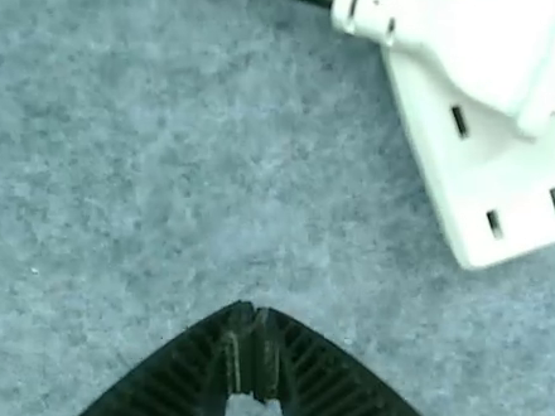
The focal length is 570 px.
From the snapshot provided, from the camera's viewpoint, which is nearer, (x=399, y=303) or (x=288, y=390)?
(x=288, y=390)

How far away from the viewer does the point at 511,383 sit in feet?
0.51

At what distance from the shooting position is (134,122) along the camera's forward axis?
127mm

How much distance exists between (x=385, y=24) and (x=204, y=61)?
0.135 feet

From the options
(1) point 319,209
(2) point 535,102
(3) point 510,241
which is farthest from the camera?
(1) point 319,209

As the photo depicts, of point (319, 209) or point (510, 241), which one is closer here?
point (510, 241)

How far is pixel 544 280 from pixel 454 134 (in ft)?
0.19

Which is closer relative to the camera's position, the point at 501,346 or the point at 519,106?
the point at 519,106

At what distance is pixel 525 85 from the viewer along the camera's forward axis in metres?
0.09

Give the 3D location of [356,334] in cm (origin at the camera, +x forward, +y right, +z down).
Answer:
(14.9, 2.1, 3.3)

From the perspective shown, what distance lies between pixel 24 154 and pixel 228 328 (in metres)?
0.06

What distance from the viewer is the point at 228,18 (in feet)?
0.39

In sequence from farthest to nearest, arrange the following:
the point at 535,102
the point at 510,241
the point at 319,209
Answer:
1. the point at 319,209
2. the point at 510,241
3. the point at 535,102

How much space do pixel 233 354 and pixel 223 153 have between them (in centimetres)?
4.5

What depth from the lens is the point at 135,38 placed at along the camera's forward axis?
120 millimetres

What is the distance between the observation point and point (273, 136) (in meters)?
0.13

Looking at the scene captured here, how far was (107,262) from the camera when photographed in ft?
0.47

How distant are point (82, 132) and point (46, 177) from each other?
0.01m

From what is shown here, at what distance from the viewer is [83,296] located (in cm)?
14.7

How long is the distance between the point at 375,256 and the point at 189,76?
61 millimetres

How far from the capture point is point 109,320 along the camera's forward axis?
14.9 cm

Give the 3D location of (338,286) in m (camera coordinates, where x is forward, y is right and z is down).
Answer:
(0.143, 0.015, 0.020)

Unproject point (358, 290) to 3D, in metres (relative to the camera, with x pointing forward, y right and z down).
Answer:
(0.143, 0.021, 0.021)
